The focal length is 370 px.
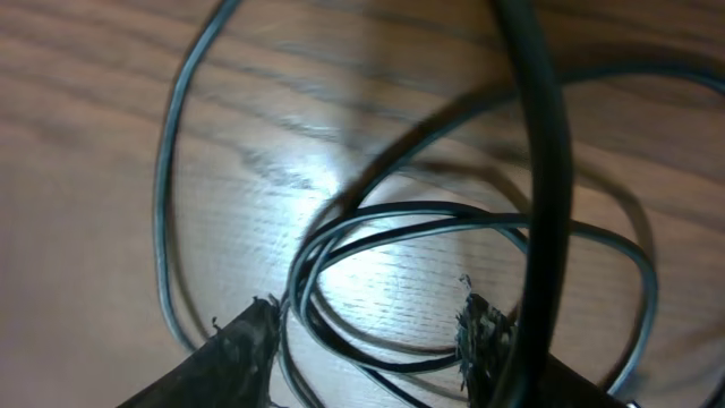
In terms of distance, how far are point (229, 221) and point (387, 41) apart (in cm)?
9.1

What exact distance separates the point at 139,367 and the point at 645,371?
0.817 feet

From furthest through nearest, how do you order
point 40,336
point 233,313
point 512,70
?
point 40,336 → point 233,313 → point 512,70

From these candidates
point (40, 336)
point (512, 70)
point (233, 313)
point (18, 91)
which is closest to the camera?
point (512, 70)

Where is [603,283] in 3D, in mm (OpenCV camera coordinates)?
(95, 32, 142)

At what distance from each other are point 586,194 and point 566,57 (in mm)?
48

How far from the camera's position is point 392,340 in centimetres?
16.8

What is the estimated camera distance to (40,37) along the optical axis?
4.88 inches

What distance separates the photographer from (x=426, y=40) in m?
0.111

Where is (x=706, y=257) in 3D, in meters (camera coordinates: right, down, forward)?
(0.126, 0.020, 0.133)

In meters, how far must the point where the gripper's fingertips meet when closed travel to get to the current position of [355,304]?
0.067

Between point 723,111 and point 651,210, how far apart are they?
35 mm

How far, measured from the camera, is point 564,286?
144mm

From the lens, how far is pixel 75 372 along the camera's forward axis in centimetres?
20.8

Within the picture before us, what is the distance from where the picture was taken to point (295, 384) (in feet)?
0.616

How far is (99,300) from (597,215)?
0.222 meters

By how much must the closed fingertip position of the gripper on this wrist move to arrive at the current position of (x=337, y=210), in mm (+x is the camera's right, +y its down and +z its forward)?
(-8, -32, 46)

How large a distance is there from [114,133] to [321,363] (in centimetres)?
13.5

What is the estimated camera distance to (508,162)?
0.125m

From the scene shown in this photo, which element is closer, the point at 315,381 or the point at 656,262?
the point at 656,262

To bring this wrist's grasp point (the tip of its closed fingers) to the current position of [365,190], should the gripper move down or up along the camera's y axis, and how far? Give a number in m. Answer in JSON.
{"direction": "up", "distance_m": 0.039}

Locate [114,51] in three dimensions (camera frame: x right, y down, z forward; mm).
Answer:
(-83, -51, 123)

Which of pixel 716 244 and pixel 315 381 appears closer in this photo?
pixel 716 244

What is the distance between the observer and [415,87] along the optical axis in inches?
4.63

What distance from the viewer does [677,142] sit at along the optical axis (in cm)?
11.6

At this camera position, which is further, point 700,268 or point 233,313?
point 233,313

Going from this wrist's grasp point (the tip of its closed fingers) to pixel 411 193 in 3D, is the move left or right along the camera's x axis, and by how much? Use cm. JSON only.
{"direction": "right", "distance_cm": 1.9}
